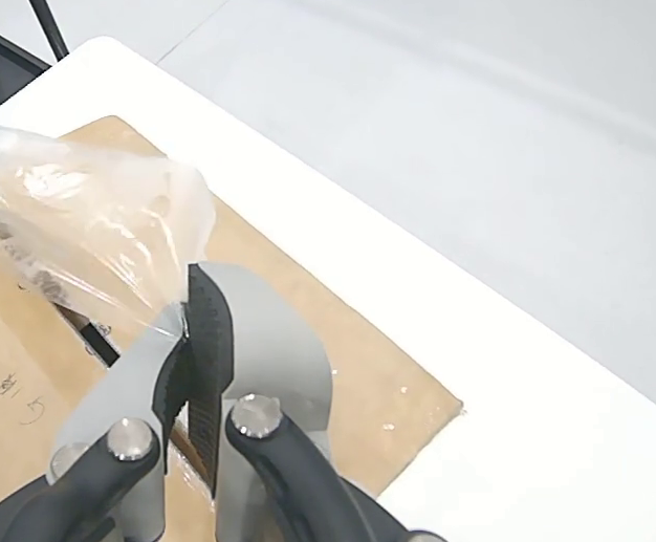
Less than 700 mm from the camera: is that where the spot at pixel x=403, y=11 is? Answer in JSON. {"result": false}
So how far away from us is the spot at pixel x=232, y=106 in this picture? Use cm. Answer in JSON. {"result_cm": 134.7}
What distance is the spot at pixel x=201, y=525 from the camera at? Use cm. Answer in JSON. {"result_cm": 23.8}
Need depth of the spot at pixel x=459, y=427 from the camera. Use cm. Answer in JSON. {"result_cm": 43.6}
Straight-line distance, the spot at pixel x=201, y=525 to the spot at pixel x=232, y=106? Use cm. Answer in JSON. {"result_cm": 125.3}
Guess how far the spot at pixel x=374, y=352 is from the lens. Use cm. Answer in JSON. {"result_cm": 29.4}
